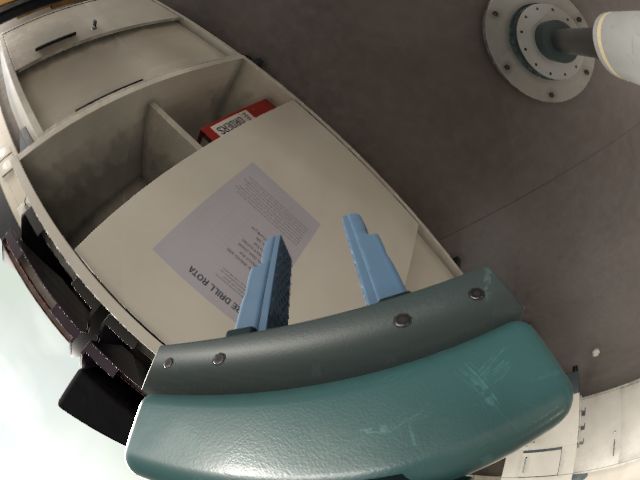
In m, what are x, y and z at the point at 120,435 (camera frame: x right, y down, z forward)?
(-0.354, 0.346, 0.250)

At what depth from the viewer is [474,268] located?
103.8 centimetres

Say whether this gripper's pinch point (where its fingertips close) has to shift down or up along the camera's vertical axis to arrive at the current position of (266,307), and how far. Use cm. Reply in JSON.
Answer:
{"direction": "down", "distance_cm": 2.7}

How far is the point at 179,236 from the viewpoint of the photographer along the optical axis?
15.34 inches

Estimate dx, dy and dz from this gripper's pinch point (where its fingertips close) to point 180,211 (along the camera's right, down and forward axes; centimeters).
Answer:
(-24.9, -5.1, 25.4)

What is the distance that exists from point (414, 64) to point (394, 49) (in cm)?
7.9

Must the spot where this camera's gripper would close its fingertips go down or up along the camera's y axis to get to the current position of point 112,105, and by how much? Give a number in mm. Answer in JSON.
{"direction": "up", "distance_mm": 308}

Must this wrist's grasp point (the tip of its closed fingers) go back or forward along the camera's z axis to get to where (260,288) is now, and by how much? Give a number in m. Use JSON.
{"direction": "back", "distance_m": 0.046}

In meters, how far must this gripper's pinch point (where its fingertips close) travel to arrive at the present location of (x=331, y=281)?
0.400

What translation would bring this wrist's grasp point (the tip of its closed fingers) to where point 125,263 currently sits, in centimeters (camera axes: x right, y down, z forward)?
(-30.5, 3.8, 16.4)

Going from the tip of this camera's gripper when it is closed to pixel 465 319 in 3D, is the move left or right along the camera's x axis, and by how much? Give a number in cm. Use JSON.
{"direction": "right", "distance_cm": 3.6}

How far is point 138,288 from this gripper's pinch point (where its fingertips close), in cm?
33.2

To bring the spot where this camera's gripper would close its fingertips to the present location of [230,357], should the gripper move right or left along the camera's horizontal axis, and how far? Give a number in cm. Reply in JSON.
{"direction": "left", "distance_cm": 2.2}

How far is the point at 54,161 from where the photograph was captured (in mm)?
313

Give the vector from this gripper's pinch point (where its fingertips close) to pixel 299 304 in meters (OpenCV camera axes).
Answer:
(-0.037, 0.124, 0.322)

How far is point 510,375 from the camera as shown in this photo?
0.034 metres

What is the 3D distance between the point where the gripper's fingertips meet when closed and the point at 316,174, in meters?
0.531

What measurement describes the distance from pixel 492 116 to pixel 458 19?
33.0 centimetres

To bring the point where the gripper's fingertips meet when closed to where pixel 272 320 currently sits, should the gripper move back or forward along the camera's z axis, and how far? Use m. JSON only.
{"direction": "back", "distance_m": 0.058}

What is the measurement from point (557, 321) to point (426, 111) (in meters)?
1.403
